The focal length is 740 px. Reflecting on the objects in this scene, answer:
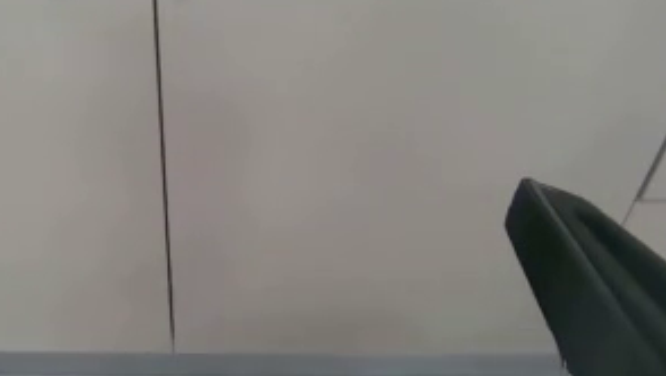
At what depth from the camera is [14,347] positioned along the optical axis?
70.4 centimetres

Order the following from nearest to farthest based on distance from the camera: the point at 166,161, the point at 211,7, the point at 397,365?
the point at 211,7 < the point at 166,161 < the point at 397,365

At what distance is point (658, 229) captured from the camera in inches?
28.29

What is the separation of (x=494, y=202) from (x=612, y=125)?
0.106m

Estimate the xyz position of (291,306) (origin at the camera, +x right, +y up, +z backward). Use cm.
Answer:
(-4.4, -11.5, -72.4)

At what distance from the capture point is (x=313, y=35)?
1.784 ft

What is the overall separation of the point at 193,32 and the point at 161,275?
24.8 centimetres

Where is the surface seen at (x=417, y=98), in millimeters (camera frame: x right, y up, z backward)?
(60, 68, -592)

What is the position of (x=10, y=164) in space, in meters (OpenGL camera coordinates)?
(-0.263, 0.022, -0.569)

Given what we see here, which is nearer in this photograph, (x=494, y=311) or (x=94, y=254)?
(x=94, y=254)

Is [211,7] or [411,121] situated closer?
[211,7]

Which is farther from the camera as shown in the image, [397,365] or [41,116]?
[397,365]

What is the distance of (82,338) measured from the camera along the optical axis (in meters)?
0.713

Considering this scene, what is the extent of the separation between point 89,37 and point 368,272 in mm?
337

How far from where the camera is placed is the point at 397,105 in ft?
1.949

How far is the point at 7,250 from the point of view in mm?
624

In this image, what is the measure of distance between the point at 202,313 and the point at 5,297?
0.192m

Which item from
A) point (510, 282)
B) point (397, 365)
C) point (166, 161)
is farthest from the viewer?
point (397, 365)

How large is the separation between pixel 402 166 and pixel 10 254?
352mm

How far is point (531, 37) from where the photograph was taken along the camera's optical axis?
576 millimetres

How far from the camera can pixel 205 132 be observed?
1.903ft

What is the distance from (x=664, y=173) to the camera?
0.677 m

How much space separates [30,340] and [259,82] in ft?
1.216
